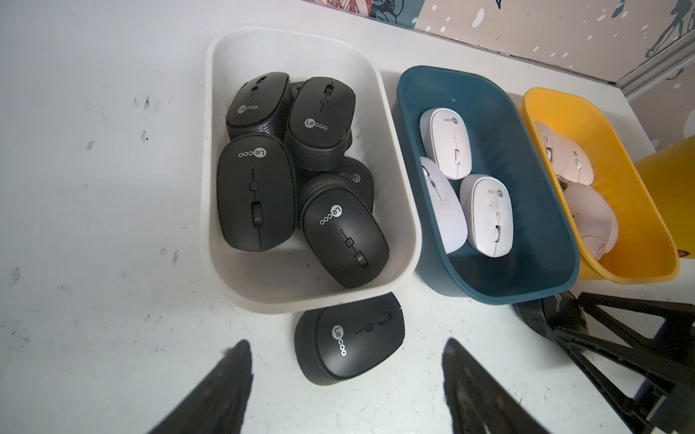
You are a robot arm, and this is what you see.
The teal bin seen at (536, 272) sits 26.2 cm from the gripper's fingertips.
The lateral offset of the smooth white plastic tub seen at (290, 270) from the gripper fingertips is 5.0 cm to the left.
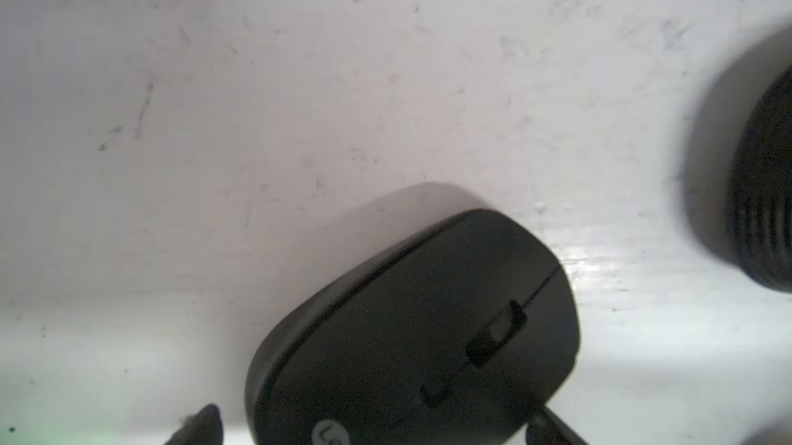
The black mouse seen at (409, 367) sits 2.7 cm from the gripper's fingertips.
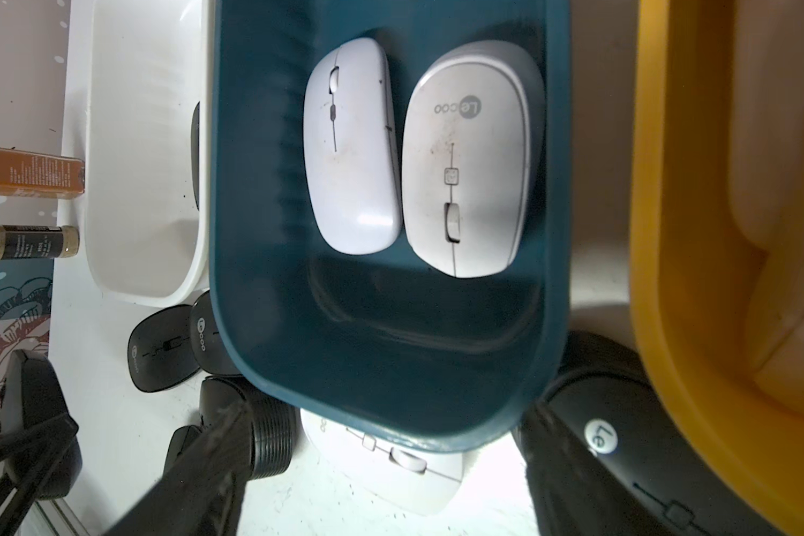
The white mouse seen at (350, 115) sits 13.6 cm from the gripper's fingertips.
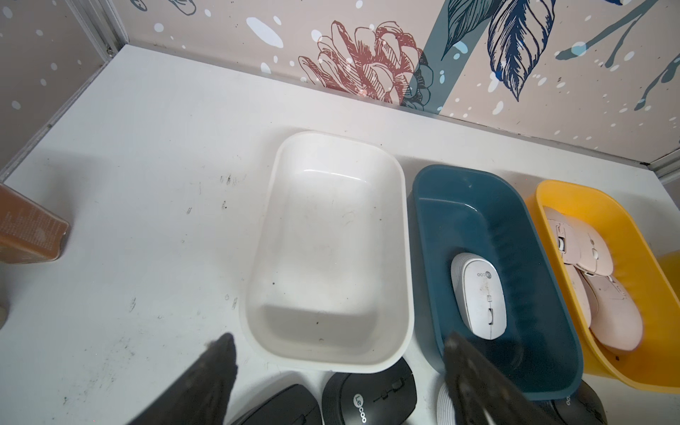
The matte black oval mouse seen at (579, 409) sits 33.6 cm from the gripper's fingertips.
